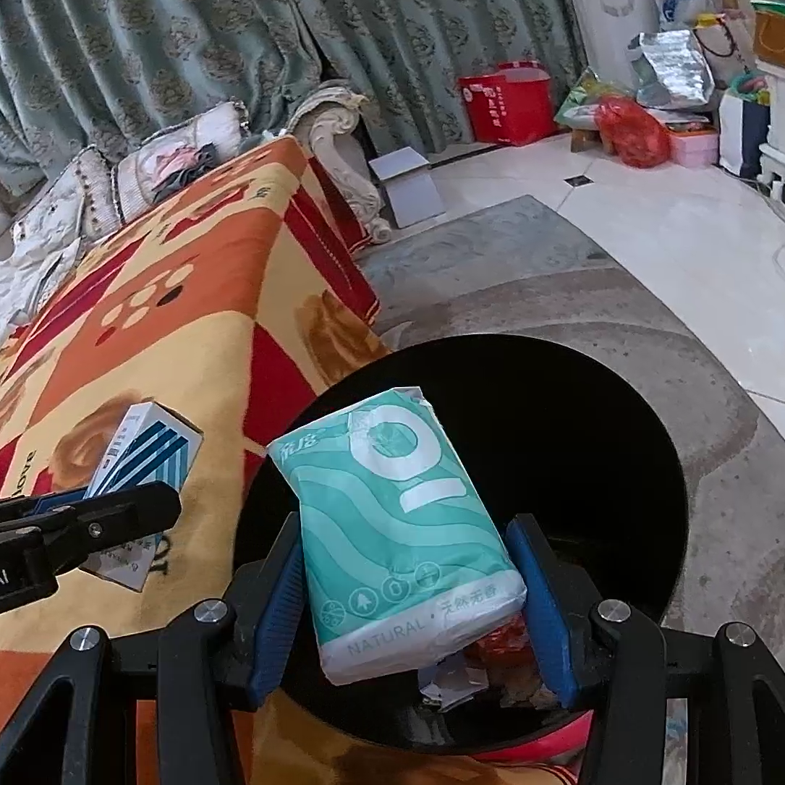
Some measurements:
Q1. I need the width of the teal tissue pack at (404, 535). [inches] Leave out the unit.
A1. 1.9

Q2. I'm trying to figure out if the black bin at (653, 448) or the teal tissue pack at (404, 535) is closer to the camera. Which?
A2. teal tissue pack

